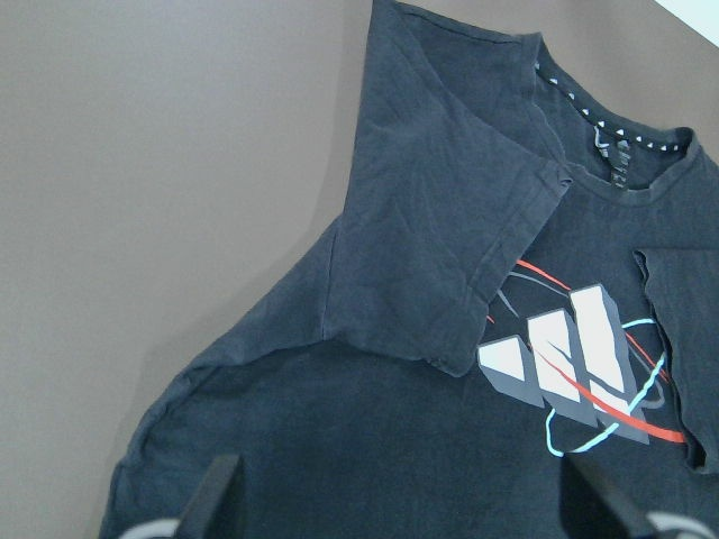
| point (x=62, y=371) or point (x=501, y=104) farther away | Point (x=501, y=104). |
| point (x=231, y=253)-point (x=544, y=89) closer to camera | Point (x=231, y=253). |
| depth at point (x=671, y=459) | 11.8 inches. |
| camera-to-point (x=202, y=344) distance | 8.8 inches. |
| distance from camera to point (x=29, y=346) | 7.9 inches. |
